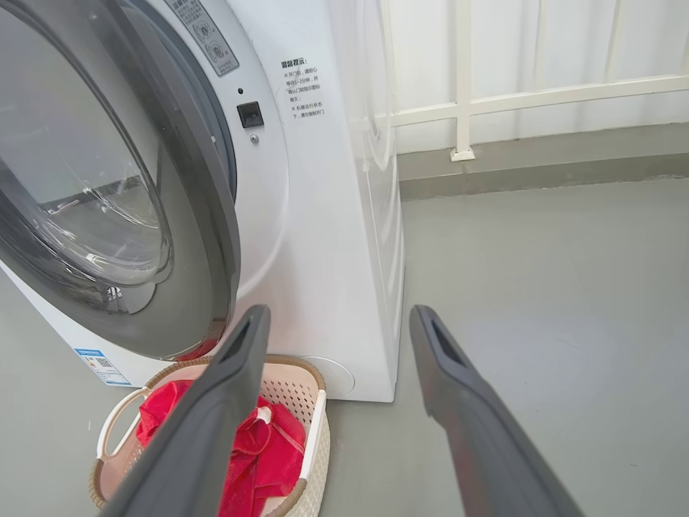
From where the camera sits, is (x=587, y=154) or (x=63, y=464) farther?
(x=587, y=154)

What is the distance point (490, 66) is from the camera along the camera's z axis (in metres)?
1.155

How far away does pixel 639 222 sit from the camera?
90.3 centimetres

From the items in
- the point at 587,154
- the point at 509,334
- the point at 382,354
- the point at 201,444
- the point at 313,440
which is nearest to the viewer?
the point at 201,444

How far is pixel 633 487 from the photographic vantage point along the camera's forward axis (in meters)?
0.417

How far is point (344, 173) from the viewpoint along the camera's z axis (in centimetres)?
35.1

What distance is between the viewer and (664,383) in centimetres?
52.9

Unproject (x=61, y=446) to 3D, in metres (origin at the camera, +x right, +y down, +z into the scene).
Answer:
(-0.556, 0.368, 0.621)

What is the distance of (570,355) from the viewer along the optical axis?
1.992 ft

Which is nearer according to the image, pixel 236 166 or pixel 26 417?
pixel 236 166

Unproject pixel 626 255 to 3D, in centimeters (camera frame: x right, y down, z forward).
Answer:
(63.5, -0.7, 80.5)

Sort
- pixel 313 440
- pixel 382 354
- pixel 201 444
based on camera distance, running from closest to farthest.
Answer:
pixel 201 444
pixel 313 440
pixel 382 354

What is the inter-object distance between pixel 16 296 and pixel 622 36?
2.164 metres

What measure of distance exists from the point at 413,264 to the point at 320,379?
1.698 ft

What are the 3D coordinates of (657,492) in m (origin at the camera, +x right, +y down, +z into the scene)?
(0.389, 0.288, 0.407)

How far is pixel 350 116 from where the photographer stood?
333 mm

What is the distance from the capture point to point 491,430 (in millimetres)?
63

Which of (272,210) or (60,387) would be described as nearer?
(272,210)

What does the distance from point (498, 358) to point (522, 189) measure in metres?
0.716

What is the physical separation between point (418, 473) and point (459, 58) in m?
1.123

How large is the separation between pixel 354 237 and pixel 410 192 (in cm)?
86.8

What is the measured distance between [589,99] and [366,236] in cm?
111.1

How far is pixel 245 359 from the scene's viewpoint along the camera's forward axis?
0.083 meters
